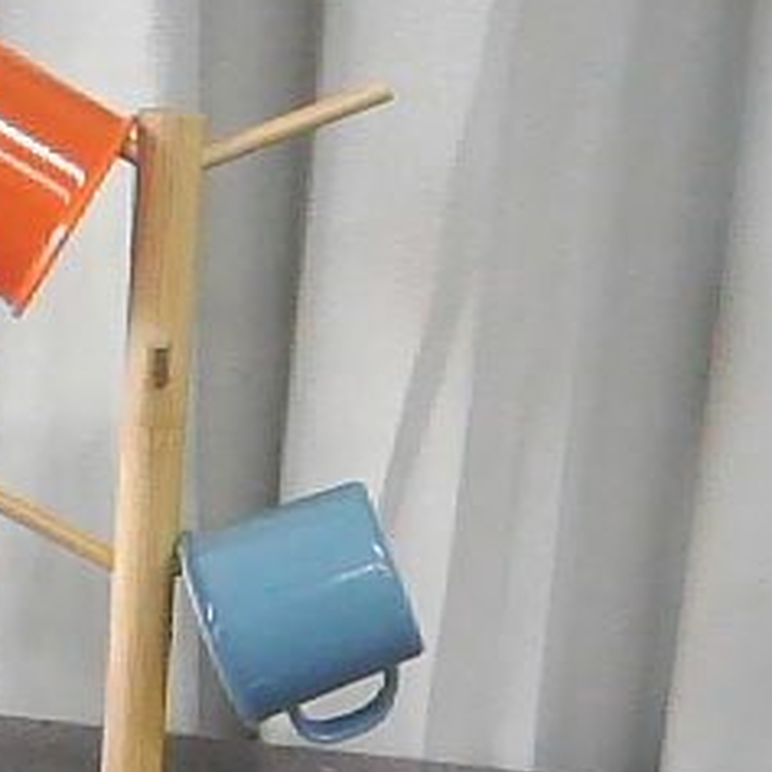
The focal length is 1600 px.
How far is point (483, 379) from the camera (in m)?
0.659
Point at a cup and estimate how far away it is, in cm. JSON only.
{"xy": [298, 597], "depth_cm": 52.9}
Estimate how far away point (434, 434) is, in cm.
66.9
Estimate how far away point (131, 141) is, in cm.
50.0
